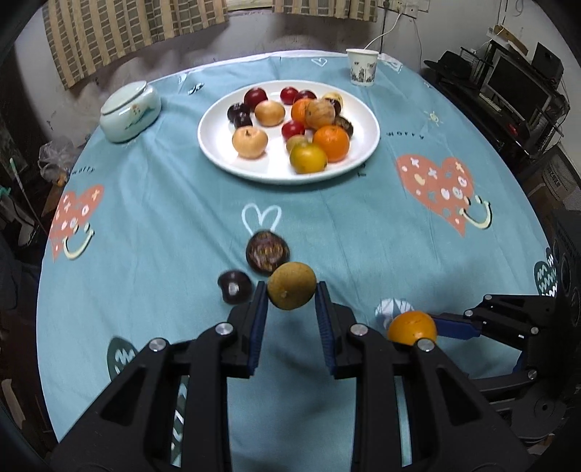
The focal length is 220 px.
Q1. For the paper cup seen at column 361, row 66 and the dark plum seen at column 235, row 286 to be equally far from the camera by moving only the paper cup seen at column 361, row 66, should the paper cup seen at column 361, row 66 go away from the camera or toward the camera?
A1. Toward the camera

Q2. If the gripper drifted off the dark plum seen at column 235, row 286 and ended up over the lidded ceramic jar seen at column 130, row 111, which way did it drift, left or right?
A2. Left

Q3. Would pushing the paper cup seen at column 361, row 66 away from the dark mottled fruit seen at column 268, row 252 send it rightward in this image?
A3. Yes

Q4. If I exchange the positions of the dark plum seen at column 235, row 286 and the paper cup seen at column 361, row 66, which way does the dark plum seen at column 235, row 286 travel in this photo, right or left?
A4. Right

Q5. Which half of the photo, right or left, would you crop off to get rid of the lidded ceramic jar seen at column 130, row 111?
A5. Left

